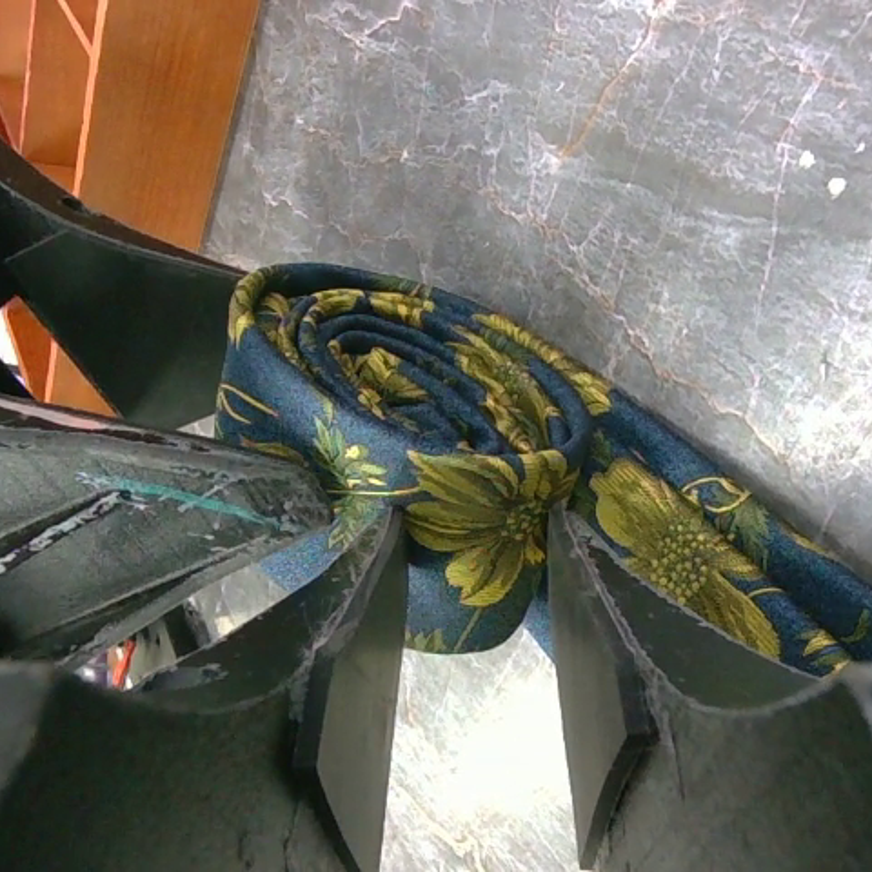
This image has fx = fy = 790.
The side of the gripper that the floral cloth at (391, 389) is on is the left.
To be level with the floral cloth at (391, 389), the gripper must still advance 0.027 m.
